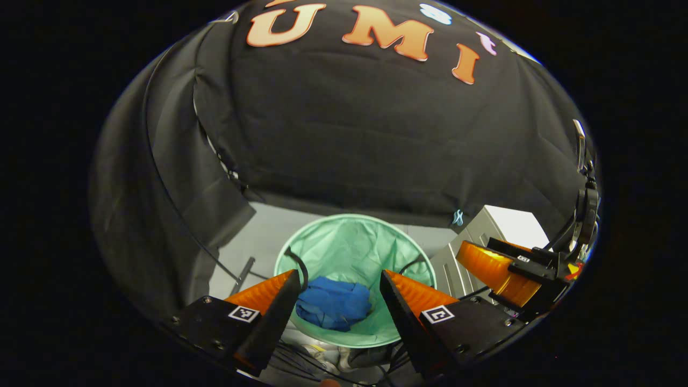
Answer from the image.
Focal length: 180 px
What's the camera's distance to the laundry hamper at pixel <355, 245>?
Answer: around 21.0 in
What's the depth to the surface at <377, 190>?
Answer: around 36.8 in
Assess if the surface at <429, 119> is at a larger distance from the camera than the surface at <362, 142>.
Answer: no
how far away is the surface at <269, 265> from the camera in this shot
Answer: around 28.8 in
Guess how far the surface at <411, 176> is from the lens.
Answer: around 32.6 in
